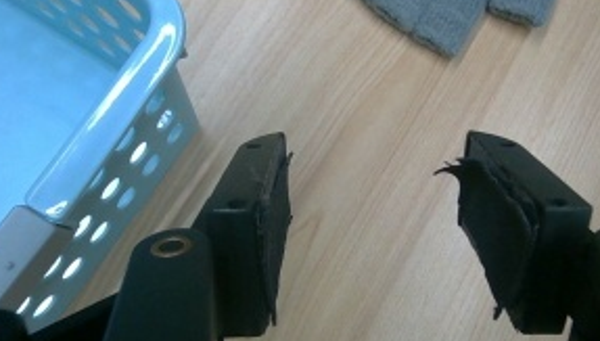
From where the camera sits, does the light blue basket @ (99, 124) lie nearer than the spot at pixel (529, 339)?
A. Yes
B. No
A
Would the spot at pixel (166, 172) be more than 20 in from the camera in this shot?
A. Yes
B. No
B
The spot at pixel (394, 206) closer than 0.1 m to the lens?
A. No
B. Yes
A
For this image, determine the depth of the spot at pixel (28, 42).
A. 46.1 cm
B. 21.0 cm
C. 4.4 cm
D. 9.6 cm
B
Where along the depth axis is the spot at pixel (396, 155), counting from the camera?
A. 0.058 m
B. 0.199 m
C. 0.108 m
B
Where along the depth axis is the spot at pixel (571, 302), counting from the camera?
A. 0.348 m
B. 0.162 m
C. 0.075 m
C
